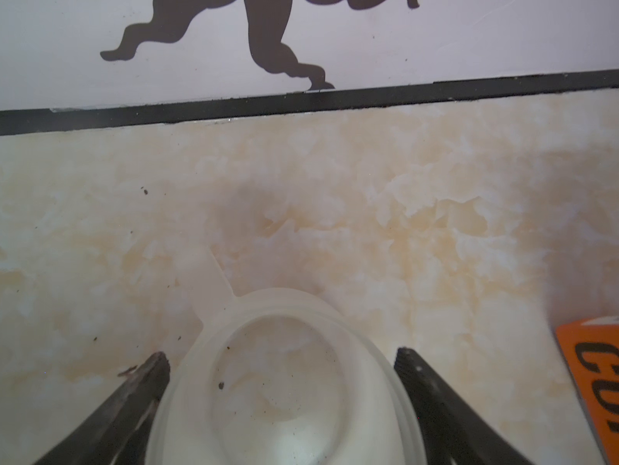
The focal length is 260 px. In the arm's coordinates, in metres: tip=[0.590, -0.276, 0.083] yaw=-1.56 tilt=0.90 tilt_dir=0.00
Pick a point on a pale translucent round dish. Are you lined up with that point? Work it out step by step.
Pale translucent round dish: at (283, 390)
Spot straight below the gripper: (275, 363)
Offset right in the image: about 0.005 m
Offset up in the image: about -0.012 m
Image right, in the arm's axes = (cos(yaw), sin(yaw)) = (cos(-1.56), sin(-1.56)) = (0.011, -1.000)
Image up, in the arm's axes = (-sin(yaw), cos(yaw)) = (1.000, 0.011)
Move = offset right * image right + offset up * image up = 0.005 * (0.011, -1.000) + (-0.012) * (1.000, 0.011) = (-0.012, -0.005) m
New position = tip + move = (0.590, -0.276) + (-0.012, -0.005) = (0.578, -0.281) m
Distance to move = sqrt((-0.012)^2 + (-0.005)^2) = 0.013 m
Lined up (within 0.02 m)? 0.013 < 0.02, so yes
